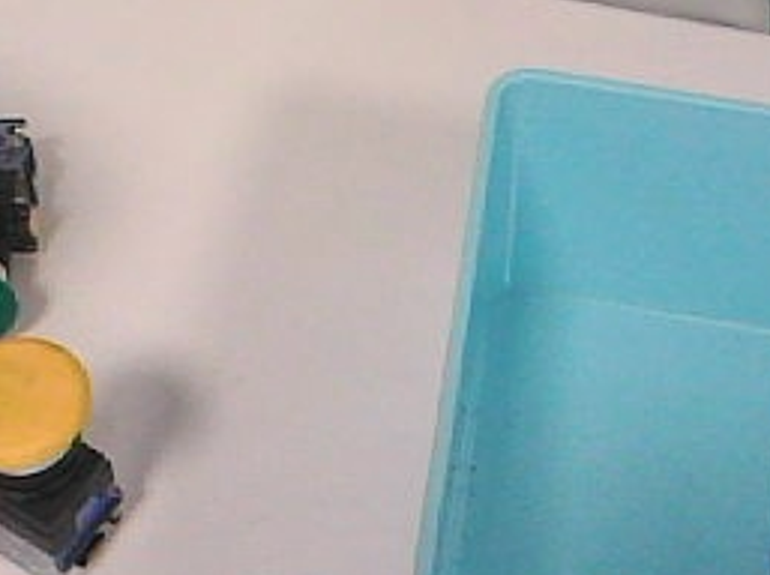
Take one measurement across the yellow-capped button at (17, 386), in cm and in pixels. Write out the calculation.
True span ≈ 3.6 cm
Opposite edges: (17, 339), (17, 474)
Apparent span = 474 - 339 = 135 px
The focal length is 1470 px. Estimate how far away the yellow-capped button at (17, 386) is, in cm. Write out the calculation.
Depth = focal length · true span / apparent span = 1470 · 3.6 / 135 = 39.2 cm
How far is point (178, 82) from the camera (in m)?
0.57
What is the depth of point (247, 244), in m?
0.52
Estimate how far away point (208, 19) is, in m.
0.60
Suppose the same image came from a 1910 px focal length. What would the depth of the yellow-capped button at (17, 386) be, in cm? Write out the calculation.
Depth = focal length · true span / apparent span = 1910 · 3.6 / 135 = 50.9 cm
